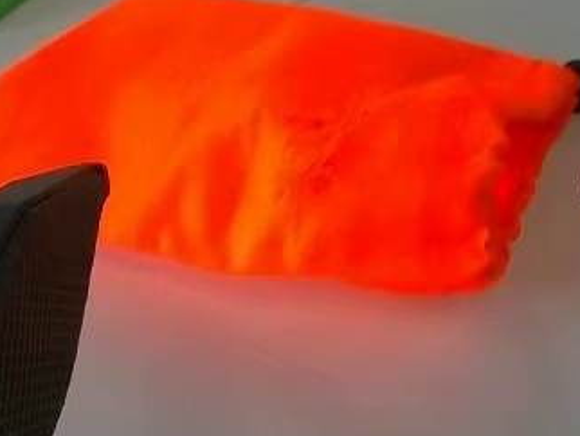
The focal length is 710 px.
Query: Tell me how far into the scene the surface at (134, 240) sits, measured from the camera. [mm] No need to be exact.
Result: 189 millimetres.
Query: How far is the surface at (235, 213) from me, looking through this camera? [mm] No need to be exact.
Result: 180 millimetres.
Query: Looking at this photo, what's the depth of the surface at (215, 76)? [mm] No need to be exact.
Result: 215 millimetres.
Query: Compute the depth of the surface at (496, 143) in camera coordinates. [mm] No need to be exact.
Result: 157 millimetres.
Query: The surface at (89, 92) is how far from the camera? [mm] No need to be exact.
Result: 235 millimetres.
